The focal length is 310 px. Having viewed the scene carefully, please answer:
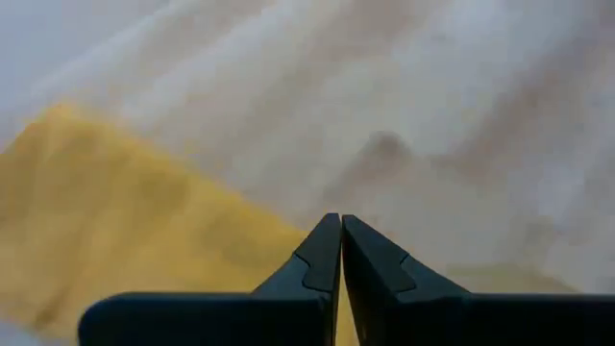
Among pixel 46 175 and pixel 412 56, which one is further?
pixel 412 56

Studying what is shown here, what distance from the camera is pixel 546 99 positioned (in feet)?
0.889

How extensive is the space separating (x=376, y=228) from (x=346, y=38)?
0.151 meters

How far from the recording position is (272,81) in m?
0.232

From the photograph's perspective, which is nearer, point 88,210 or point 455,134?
point 88,210

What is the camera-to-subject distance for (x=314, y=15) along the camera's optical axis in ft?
0.808

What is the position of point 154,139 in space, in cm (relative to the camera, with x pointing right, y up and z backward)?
(-10.5, 2.5, -21.0)

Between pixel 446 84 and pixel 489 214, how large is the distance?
112 millimetres

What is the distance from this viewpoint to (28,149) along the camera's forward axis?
194 mm

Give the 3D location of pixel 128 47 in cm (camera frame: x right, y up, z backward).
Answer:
(-12.7, 9.0, -21.5)

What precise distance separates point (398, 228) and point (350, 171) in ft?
0.184

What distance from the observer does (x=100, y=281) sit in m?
0.188

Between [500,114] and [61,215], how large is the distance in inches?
12.98

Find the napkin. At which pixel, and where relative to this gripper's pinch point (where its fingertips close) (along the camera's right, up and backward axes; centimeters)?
(114, 221), offset (-13.3, -1.0, -8.5)

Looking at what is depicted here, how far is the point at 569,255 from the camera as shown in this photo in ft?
0.835

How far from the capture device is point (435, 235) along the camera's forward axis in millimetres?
238

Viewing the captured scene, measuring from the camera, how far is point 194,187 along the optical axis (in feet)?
0.682
